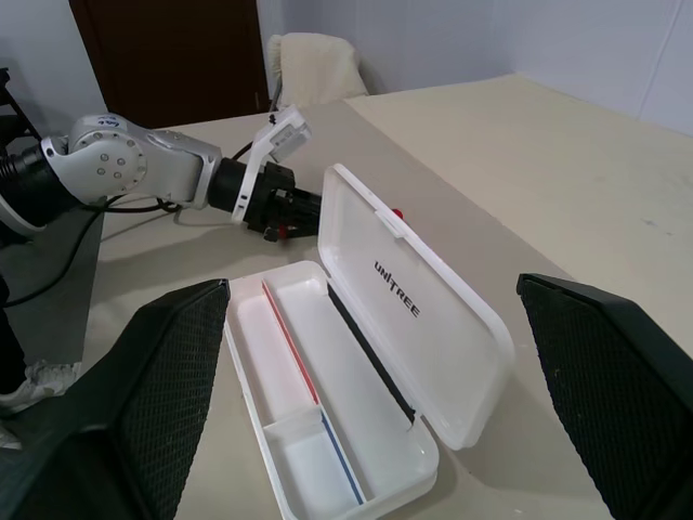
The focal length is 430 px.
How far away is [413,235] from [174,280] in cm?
24.4

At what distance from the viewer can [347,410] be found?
26.5 cm

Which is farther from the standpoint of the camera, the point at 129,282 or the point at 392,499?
the point at 129,282

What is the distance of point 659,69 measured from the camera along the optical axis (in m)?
0.69

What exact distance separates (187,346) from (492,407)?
17.0 centimetres

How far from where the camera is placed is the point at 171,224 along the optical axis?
1.513 feet

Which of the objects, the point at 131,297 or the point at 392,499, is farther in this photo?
the point at 131,297

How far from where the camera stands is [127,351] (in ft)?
0.21

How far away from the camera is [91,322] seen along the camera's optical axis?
34.3 cm

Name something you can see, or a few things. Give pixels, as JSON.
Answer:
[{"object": "cream chair", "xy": [315, 65]}]

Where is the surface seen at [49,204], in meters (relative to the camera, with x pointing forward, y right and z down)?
(0.337, -0.232, -0.043)

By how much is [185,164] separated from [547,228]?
36.7cm

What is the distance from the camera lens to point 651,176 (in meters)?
0.54

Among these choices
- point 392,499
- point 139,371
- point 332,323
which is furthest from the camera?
point 332,323

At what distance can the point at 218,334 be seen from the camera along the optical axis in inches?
3.64

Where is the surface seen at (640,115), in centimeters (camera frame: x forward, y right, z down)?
(73.3, 51.9, -24.7)

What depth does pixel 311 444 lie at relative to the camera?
9.76 inches

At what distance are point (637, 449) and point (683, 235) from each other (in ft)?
1.59
